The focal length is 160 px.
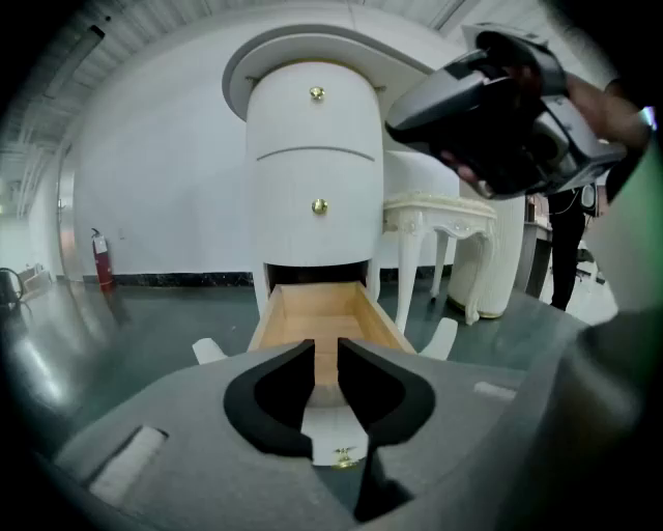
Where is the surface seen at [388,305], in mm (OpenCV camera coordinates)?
(257, 178, 640)

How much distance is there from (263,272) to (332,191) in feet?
0.752

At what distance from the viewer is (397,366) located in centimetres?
6.6

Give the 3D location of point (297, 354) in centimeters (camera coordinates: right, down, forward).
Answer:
(-1.9, 5.5, 8.7)

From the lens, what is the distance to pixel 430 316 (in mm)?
524

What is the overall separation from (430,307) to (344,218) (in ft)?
1.853

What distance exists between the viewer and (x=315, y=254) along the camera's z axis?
29.8 cm

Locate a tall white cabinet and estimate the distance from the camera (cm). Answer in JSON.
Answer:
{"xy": [317, 144], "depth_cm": 23.9}

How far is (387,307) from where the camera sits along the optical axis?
0.627 metres

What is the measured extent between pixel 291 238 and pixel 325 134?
20.5 cm

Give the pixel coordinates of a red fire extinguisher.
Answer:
(101,273)

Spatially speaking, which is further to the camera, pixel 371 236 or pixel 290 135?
pixel 371 236

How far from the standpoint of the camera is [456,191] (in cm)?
78.6

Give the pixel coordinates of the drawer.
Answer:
[321,310]

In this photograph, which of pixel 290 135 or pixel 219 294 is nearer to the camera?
pixel 290 135

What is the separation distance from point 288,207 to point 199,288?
2.958ft

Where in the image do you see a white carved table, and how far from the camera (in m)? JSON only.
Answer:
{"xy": [436, 224], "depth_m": 0.333}

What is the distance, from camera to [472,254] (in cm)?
45.8

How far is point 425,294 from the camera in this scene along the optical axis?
699mm

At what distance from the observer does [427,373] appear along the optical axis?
5.6cm

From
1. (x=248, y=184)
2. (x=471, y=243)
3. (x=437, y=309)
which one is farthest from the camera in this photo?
(x=437, y=309)
